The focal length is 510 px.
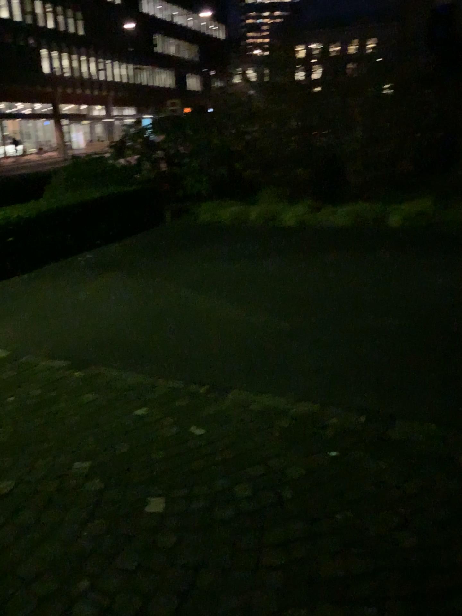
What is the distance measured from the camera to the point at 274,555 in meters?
1.86

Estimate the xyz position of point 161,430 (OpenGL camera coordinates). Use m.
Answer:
(-0.36, -0.69, -2.72)

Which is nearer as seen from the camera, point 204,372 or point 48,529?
point 48,529

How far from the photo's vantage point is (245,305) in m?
4.68

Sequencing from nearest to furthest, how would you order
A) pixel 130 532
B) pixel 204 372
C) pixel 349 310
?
1. pixel 130 532
2. pixel 204 372
3. pixel 349 310

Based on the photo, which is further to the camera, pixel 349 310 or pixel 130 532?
pixel 349 310

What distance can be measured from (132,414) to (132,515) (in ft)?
2.76

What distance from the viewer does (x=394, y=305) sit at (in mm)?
4457

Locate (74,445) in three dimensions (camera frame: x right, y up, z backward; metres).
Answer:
(-0.79, -0.73, -2.62)

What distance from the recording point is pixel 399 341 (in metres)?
3.70

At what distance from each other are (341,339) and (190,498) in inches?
77.4

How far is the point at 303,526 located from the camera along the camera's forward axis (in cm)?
200

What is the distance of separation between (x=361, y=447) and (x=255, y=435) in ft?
1.73

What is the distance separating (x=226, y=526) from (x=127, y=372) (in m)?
1.61

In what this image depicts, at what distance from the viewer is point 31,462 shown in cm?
250

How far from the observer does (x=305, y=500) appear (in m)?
2.14

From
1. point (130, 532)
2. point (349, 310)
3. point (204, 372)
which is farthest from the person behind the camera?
point (349, 310)

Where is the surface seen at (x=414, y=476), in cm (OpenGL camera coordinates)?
(81, -77, -225)

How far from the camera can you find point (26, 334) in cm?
424

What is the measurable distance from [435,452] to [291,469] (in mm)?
697

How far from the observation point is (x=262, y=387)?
314 centimetres

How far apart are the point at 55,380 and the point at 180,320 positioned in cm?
130
